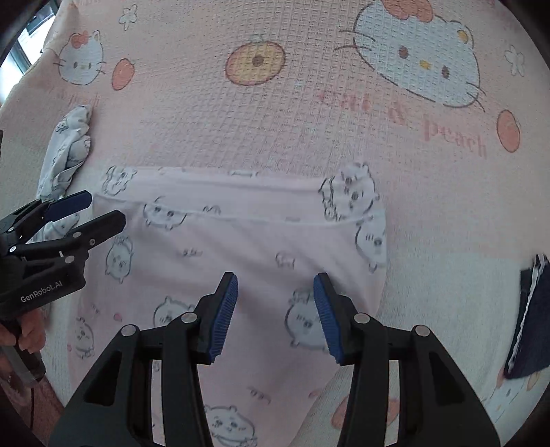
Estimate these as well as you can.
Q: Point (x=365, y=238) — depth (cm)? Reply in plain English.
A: From where the picture was taken, point (x=365, y=238) is about 12 centimetres away.
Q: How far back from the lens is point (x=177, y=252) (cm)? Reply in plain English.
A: The range from the camera to point (x=177, y=252) is 13 centimetres.
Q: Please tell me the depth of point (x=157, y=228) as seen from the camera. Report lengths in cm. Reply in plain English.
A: In this image, the depth of point (x=157, y=228) is roughly 13 centimetres.
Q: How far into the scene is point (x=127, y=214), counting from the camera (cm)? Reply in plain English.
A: Point (x=127, y=214) has a depth from the camera of 14 centimetres.
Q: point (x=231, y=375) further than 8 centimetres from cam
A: Yep
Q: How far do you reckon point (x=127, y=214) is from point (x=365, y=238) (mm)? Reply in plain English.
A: Point (x=127, y=214) and point (x=365, y=238) are 173 millimetres apart.
